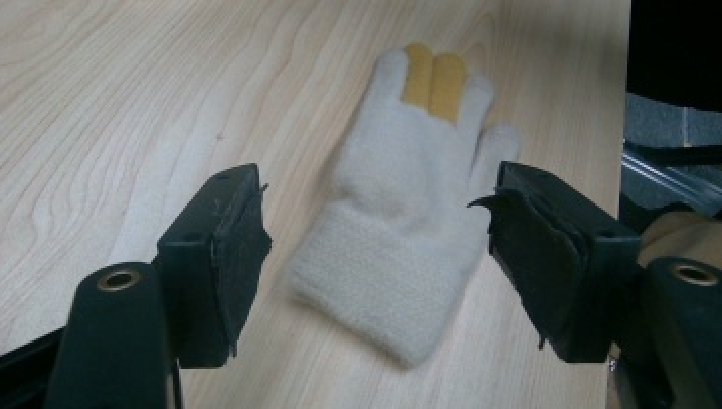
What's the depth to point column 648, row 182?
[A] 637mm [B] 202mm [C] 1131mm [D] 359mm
[C] 1131mm
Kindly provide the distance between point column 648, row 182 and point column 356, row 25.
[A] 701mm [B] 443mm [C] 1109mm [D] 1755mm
[C] 1109mm
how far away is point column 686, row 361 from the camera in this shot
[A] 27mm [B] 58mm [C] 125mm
[B] 58mm
